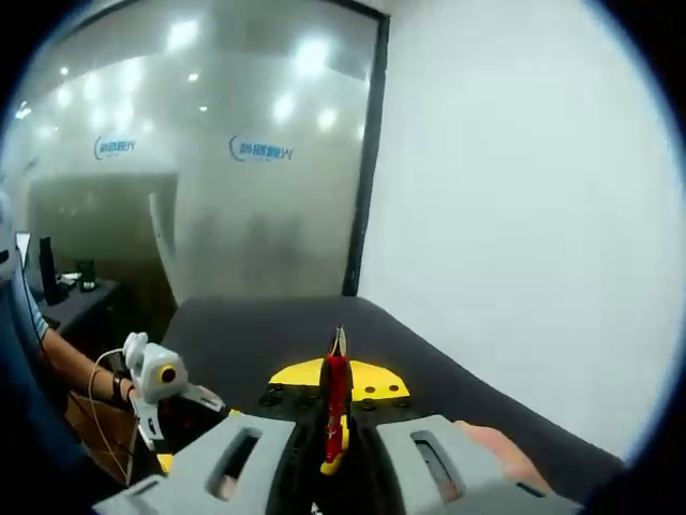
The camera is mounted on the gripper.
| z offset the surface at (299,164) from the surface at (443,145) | 9.4 inches |
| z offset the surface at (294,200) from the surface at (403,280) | 4.5 inches |
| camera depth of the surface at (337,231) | 36.0 inches |
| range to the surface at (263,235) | 31.6 inches |
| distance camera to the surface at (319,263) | 36.1 inches |
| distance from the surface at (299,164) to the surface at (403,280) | 21.9 inches |
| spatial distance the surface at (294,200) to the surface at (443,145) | 21.7 inches |
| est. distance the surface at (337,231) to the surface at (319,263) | 5.8 inches |
